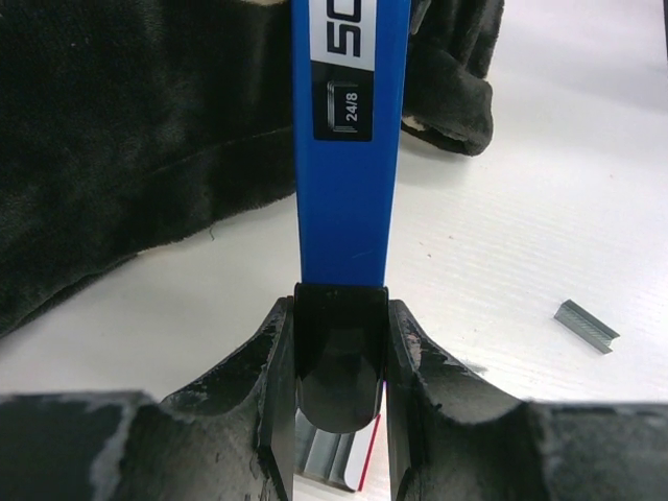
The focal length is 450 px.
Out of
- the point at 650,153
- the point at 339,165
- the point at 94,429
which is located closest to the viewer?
the point at 94,429

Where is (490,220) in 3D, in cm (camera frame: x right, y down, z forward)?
(10.6, -2.0, 30.1)

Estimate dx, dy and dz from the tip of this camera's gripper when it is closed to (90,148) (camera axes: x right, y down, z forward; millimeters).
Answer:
(-107, -62, 44)

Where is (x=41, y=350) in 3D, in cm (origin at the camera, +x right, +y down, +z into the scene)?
(-15.6, 5.3, 24.3)

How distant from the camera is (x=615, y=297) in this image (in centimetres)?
28.2

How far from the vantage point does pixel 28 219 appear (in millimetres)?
197

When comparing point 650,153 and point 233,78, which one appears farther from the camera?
point 650,153

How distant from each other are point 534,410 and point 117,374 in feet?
0.821

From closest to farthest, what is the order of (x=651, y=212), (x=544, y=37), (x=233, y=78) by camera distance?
(x=233, y=78) < (x=651, y=212) < (x=544, y=37)

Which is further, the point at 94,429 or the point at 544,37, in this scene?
the point at 544,37

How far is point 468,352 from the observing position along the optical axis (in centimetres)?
25.9

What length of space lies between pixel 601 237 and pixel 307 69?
283 mm

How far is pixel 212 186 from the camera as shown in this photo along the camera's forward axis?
24.3 cm

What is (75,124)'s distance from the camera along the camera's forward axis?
0.183 m

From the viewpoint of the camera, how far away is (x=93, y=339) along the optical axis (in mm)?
248

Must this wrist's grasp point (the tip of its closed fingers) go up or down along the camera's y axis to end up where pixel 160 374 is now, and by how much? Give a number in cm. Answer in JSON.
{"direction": "down", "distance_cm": 4.7}

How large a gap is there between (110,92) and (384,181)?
138 millimetres

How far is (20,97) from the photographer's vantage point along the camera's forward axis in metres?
0.166

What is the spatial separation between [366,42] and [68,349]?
234mm

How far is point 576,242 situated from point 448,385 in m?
0.265

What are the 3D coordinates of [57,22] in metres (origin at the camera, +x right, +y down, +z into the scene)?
(-0.098, -0.081, 0.163)

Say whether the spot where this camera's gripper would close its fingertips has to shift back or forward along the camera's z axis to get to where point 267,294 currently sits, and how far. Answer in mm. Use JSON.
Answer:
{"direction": "forward", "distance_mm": 117}

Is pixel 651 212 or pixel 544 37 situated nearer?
pixel 651 212

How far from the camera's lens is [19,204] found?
7.43 inches

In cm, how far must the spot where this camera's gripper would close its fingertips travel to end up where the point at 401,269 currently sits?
13.7

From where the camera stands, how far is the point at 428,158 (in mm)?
321

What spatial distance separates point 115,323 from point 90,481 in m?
0.247
